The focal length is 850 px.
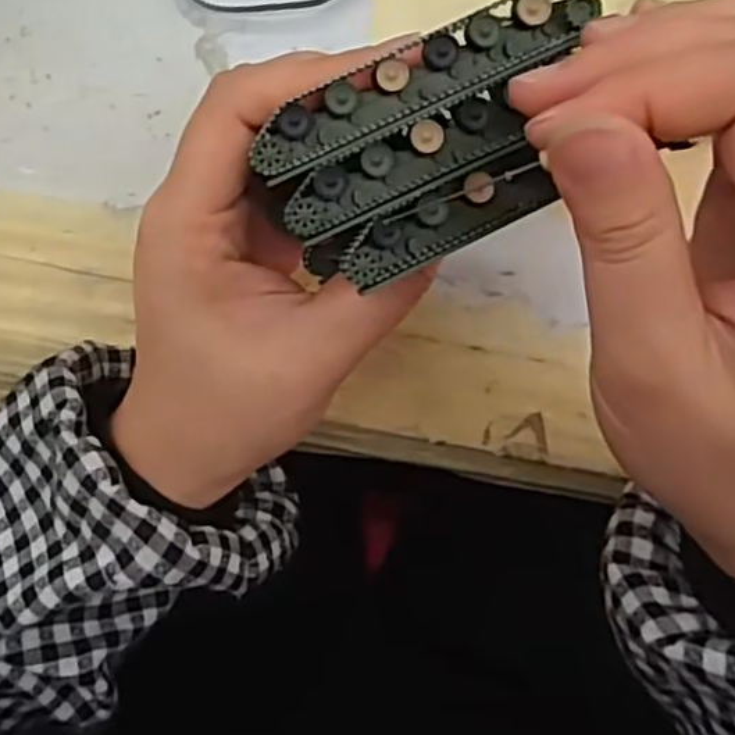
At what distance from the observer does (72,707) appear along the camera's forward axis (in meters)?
0.277

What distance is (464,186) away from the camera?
213 mm

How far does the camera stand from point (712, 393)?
0.612 ft

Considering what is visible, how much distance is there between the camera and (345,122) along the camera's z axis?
205 millimetres

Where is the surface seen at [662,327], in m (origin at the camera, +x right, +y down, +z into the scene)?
(0.057, -0.010, 0.183)

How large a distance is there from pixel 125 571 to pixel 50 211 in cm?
13.1

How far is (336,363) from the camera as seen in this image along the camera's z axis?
23.0 centimetres

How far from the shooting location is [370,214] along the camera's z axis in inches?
8.20

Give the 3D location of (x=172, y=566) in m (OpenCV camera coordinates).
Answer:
(-0.054, 0.052, 0.233)

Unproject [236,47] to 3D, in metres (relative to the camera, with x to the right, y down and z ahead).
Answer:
(-0.048, -0.117, 0.292)

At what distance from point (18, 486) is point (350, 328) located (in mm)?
116

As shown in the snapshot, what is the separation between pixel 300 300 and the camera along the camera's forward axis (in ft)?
0.755

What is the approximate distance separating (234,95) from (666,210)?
10.0 centimetres

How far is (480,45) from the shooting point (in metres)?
0.204

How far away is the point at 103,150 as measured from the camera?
289mm
